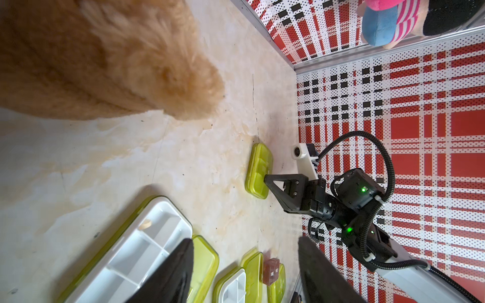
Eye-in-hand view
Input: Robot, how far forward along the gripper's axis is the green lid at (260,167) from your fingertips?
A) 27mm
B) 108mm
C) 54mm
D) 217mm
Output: D
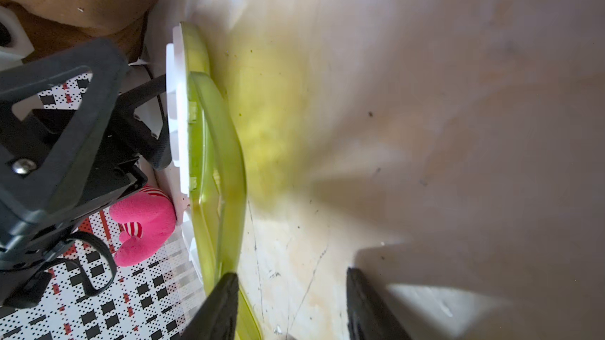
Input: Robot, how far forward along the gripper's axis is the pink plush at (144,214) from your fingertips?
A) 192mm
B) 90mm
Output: A
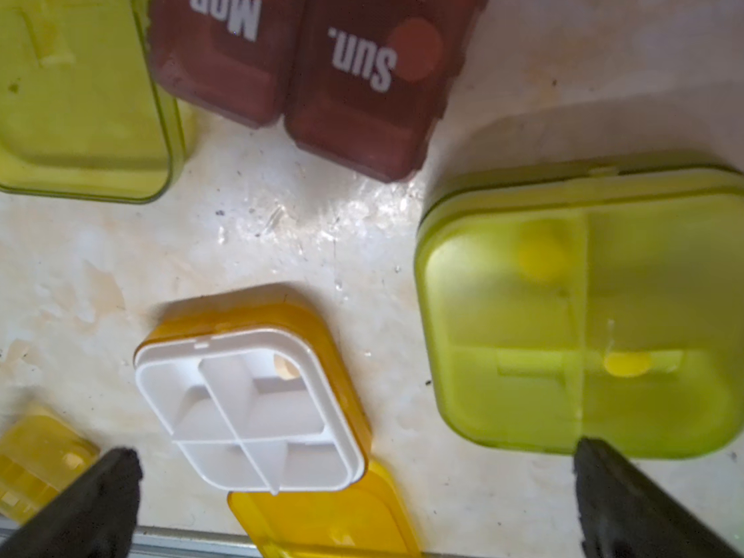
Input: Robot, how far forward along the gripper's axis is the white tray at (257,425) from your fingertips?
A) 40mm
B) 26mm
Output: A
